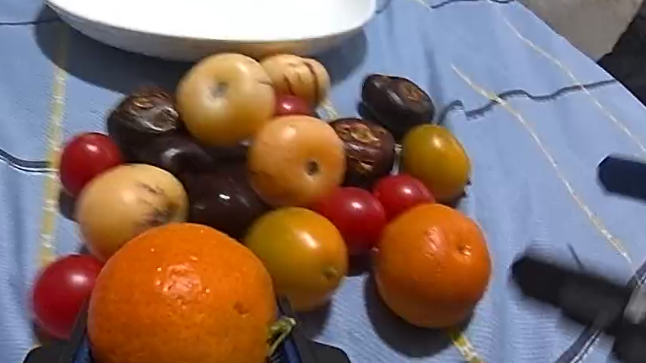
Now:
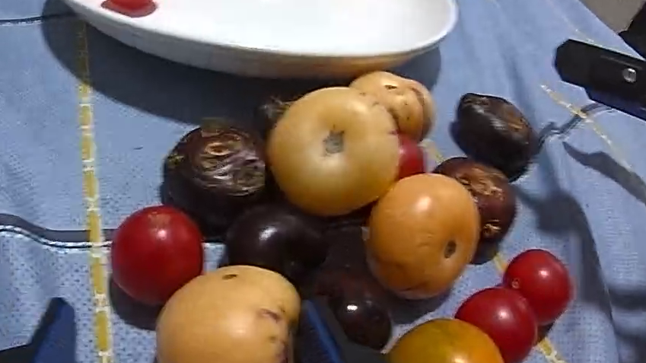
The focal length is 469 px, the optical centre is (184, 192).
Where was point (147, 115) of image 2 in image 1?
[105, 90]
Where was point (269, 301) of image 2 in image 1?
[149, 181]
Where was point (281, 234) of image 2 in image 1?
[181, 153]
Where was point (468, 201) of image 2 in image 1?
[332, 136]
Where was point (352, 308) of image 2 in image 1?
[224, 197]
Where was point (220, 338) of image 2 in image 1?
[112, 197]
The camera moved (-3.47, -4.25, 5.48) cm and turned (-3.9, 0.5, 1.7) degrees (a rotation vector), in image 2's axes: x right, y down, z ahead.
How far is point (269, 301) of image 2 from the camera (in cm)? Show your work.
In image 1: (149, 181)
Lens distortion: small
Without the rotation = (149, 181) rotated by (3.9, -0.5, -1.7) degrees = (144, 150)
Disparity in y = 150 - 301 = -151 px
Pixels from centre = 150 - 192 = -42 px
Depth = (focal length * move down - pixels from centre * move ahead) / disparity = (469 * (-4.25) - (-42) * 5.48) / (-151) = (-1993.25 - (-230.16)) / (-151) = -1763.09 / (-151) = 11.7 cm
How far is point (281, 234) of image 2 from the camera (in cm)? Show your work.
In image 1: (181, 153)
Lens distortion: small
Without the rotation = (181, 153) rotated by (3.9, -0.5, -1.7) degrees = (175, 121)
Disparity in y = 121 - 234 = -113 px
Pixels from centre = 121 - 192 = -71 px
Depth = (focal length * move down - pixels from centre * move ahead) / disparity = (469 * (-4.25) - (-71) * 5.48) / (-113) = (-1993.25 - (-389.08)) / (-113) = -1604.17 / (-113) = 14.2 cm
